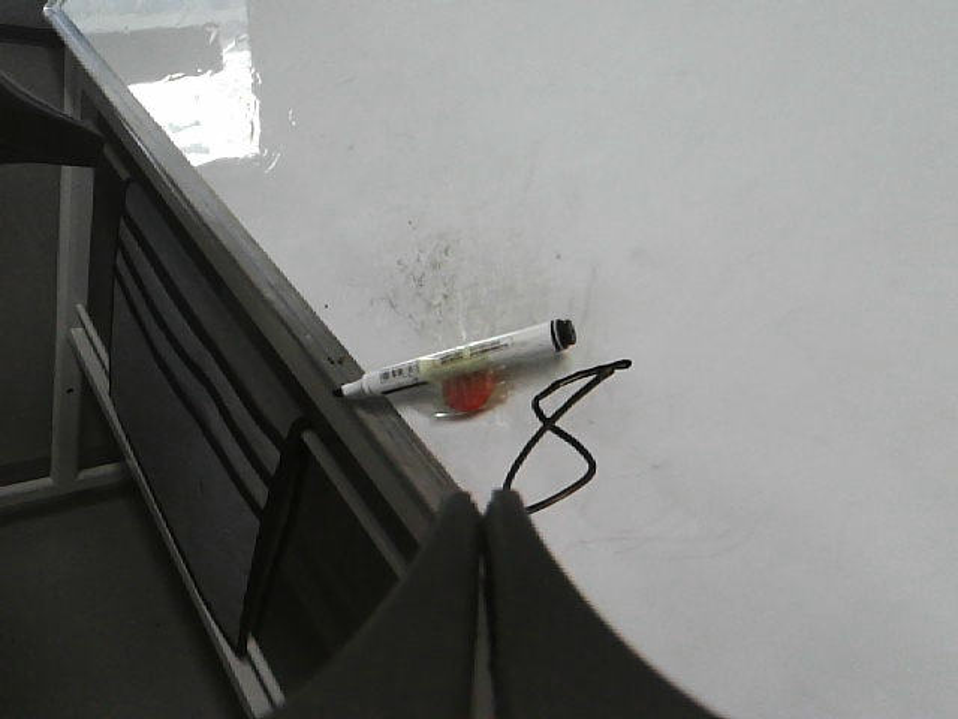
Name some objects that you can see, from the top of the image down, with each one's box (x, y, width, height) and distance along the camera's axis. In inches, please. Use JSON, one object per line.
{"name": "black chair", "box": [108, 183, 200, 472], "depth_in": 26.1}
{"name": "white marker pen", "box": [334, 319, 242, 79], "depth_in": 14.6}
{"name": "black wire", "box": [503, 360, 129, 154], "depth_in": 14.1}
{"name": "red candy", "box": [442, 370, 53, 42], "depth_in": 14.8}

